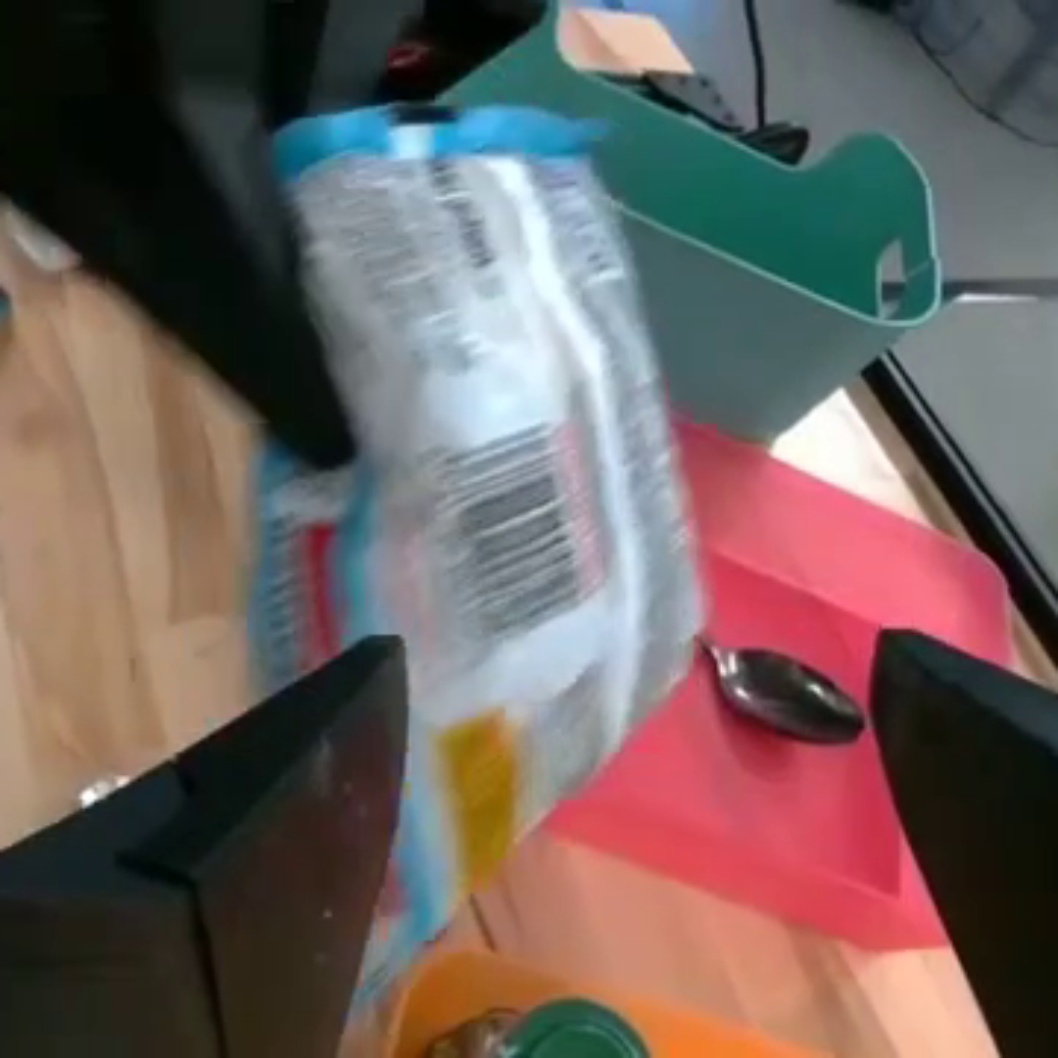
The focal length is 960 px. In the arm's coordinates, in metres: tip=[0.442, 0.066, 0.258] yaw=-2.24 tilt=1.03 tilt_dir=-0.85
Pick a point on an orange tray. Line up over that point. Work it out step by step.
Orange tray: pixel (468, 983)
Going straight down, the gripper lands at: (403, 1017)
Offset right in the image ≈ 0.018 m
Offset up in the image ≈ 0.011 m
Image right, in the arm's axes = (cos(yaw), sin(yaw)) = (cos(-2.24), sin(-2.24)) = (-0.620, -0.784)
Image up, in the arm's axes = (-sin(yaw), cos(yaw)) = (0.784, -0.620)
Move = offset right × image right + offset up × image up = 0.018 × (-0.620, -0.784) + 0.011 × (0.784, -0.620) = (-0.003, -0.021) m
Target = tip + move = (0.442, 0.066) + (-0.003, -0.021) = (0.439, 0.045) m
Length of the move = √((-0.003)² + (-0.021)²) = 0.021 m
Already lined up (within 0.02 m)? 0.021 ≥ 0.02, so no
